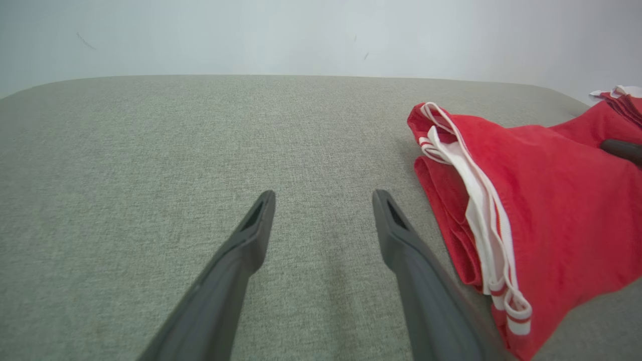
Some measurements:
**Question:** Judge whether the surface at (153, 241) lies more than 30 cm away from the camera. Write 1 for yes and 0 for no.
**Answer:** 0

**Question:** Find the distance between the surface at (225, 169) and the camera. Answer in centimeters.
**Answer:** 18.7 cm

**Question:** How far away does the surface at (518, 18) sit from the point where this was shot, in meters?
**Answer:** 0.534 m

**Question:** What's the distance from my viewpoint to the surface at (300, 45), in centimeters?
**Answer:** 48.5 cm

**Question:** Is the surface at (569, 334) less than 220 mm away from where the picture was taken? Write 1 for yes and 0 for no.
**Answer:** 1

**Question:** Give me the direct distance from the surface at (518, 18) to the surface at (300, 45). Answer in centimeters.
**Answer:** 52.1 cm

